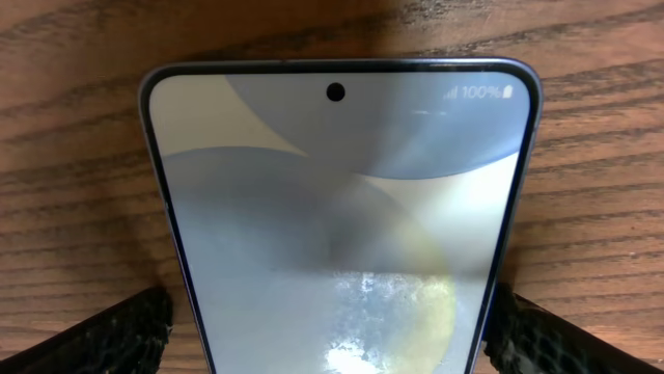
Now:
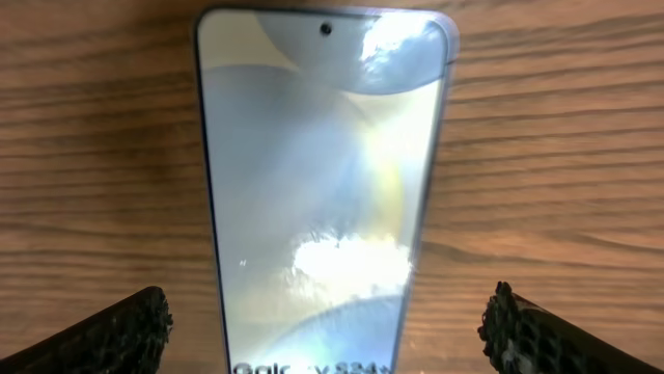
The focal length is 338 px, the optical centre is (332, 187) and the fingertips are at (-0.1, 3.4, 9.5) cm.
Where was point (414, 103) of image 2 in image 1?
[476, 186]
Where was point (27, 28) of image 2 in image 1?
out of view
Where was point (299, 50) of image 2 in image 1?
[298, 125]
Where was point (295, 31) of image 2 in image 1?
[289, 99]
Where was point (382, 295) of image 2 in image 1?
out of view
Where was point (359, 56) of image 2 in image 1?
[389, 128]
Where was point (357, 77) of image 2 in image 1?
[388, 157]
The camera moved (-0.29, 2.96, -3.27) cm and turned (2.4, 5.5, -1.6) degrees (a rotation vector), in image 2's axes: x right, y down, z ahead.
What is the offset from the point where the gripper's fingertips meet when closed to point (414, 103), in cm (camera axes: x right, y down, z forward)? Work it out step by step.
Match in image 1: (476, 186)
Lens distortion: small
Without the rotation = (476, 186) rotated by (-2.4, -5.5, 1.6) degrees = (439, 203)
Parallax in y = 203 − 103 = 100 px
Pixels from centre = 203 − 187 = 16 px
Depth = (focal length × move down − pixels from centre × move ahead) ÷ parallax = (338 × 2.96 − 16 × (-3.27)) ÷ 100 = (1000.48 − (-52.32)) ÷ 100 = 1052.8 ÷ 100 = 10.5 cm
Right of the camera = (x − centre x) × depth ÷ focal length = (414 − 332) × 10.5 ÷ 338 = 2.5 cm
Down from the camera = (y − centre y) × depth ÷ focal length = (103 − 187) × 10.5 ÷ 338 = -2.6 cm
Offset = (right, down, depth) − fingertips = (2.5, -2.6, 10.5) − (-0.1, 3.4, 9.5) = (2.6, -6.0, 1.0) cm
If I closed now, would that point be between the fingertips? no
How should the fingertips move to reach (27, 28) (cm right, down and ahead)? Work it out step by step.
Match in image 1: out of view, so can't triangulate
Depth by eye ≈ 9.7 cm
Right of the camera = (x − centre x) × depth ÷ focal length = (27 − 332) × 9.7 ÷ 338 = -8.8 cm
Down from the camera = (y − centre y) × depth ÷ focal length = (28 − 187) × 9.7 ÷ 338 = -4.6 cm
Offset = (right, down, depth) − fingertips = (-8.8, -4.6, 9.7) − (-0.1, 3.4, 9.5) = (-8.7, -8.0, 0.2) cm
If I closed now, would that point be between the fingertips? no
